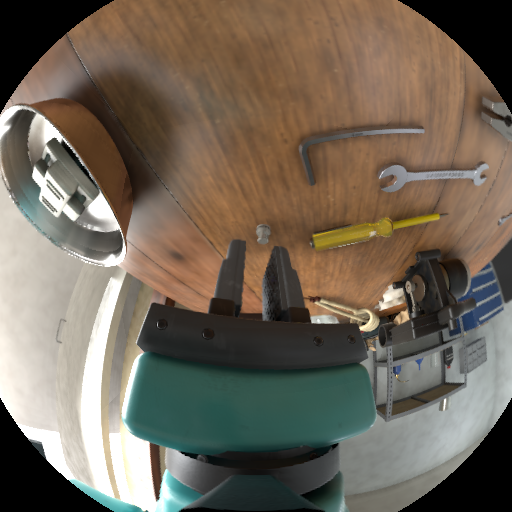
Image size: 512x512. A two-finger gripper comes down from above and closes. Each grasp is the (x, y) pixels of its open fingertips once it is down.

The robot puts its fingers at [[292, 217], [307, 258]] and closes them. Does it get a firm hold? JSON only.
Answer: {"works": false, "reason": "slips"}

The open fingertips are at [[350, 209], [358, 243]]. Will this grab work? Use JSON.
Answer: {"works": true}

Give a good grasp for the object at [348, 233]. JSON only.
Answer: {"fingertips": [[362, 204], [365, 243]]}

